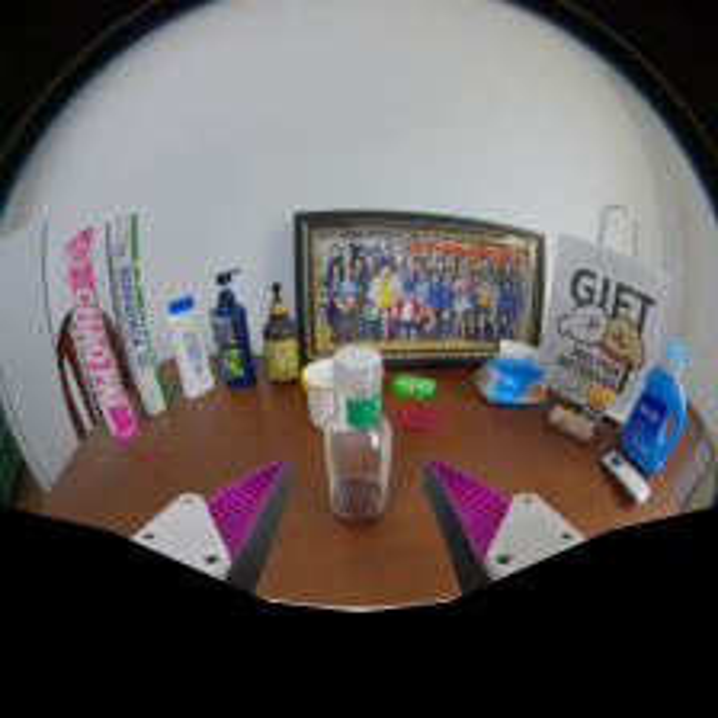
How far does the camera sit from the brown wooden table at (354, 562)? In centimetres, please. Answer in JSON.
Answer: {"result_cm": 23.5}
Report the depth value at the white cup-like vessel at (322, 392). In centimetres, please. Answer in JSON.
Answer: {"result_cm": 39.7}
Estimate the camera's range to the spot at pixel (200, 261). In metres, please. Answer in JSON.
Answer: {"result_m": 0.589}
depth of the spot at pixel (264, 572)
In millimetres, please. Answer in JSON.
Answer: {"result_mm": 214}
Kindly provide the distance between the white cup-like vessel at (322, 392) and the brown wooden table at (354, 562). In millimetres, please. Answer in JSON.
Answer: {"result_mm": 236}
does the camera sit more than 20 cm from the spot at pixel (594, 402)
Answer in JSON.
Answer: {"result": true}
